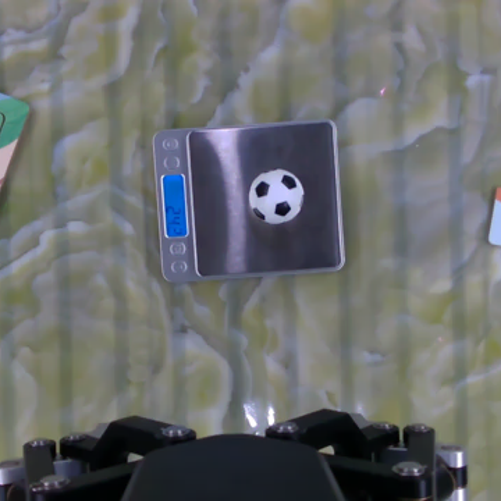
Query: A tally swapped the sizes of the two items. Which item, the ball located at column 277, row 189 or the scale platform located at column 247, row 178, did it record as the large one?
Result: the ball
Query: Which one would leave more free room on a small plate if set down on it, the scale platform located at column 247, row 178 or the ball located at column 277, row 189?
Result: the ball
